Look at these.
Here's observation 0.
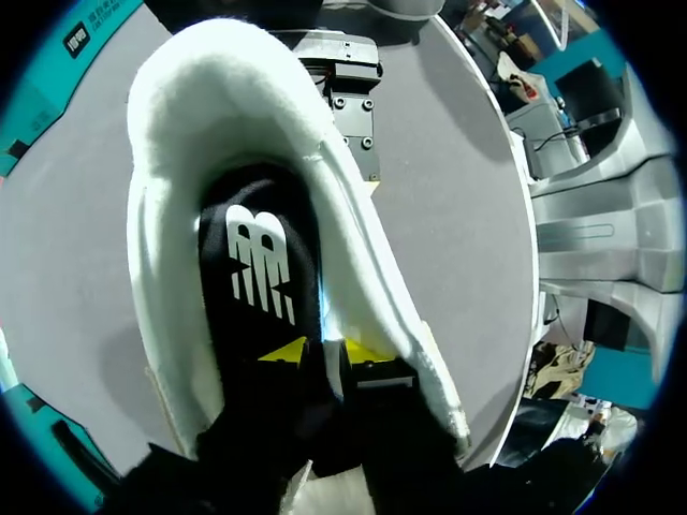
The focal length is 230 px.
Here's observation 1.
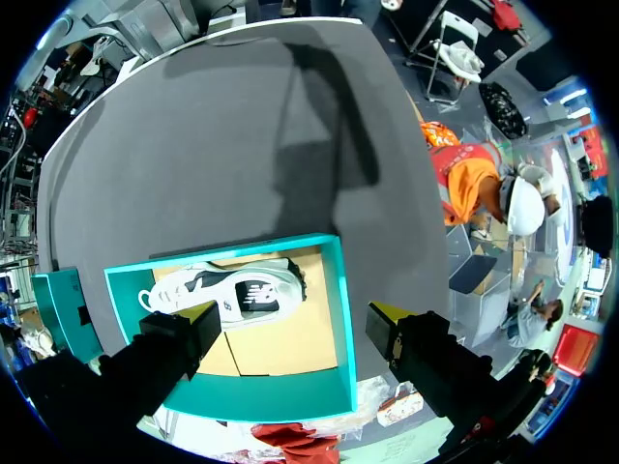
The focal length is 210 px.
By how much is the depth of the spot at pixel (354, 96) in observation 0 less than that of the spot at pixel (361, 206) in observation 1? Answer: 276 mm
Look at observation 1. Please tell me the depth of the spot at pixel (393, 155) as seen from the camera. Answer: 369 mm
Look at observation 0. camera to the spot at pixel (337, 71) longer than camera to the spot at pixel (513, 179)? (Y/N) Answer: N
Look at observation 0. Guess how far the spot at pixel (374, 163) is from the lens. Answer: 100 mm
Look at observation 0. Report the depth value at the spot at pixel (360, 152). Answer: 98 mm
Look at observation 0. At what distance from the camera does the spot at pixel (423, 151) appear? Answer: 177 mm
